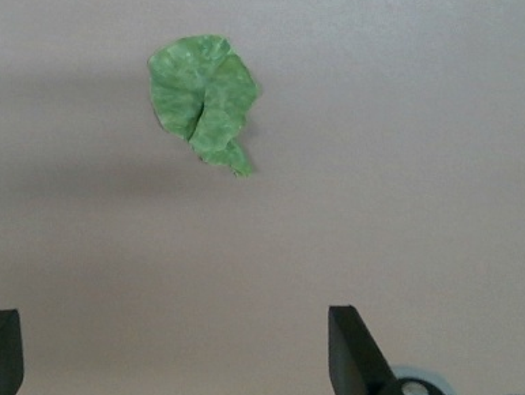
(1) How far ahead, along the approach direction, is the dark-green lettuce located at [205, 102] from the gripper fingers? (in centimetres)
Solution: 35.4
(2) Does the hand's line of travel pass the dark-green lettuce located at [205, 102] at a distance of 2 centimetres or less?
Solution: no
